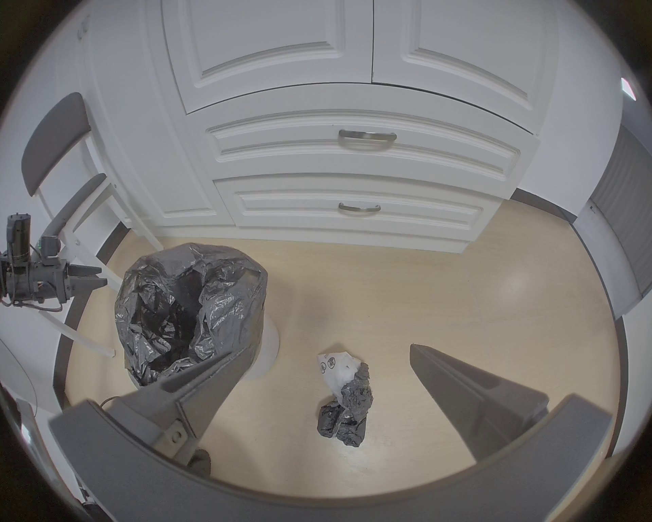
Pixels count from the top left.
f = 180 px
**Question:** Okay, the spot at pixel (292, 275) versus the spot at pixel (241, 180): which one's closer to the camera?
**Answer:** The spot at pixel (241, 180).

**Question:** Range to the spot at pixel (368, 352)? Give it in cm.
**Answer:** 39.0 cm.

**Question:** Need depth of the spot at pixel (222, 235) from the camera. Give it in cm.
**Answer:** 62.0 cm.

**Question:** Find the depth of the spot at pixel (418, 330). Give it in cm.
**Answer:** 41.2 cm.

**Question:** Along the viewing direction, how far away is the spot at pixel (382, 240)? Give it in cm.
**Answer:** 54.5 cm.

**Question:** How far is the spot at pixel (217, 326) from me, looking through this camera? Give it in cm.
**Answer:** 16.9 cm.

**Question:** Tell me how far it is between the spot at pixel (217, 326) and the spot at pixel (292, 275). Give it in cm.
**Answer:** 36.2 cm.

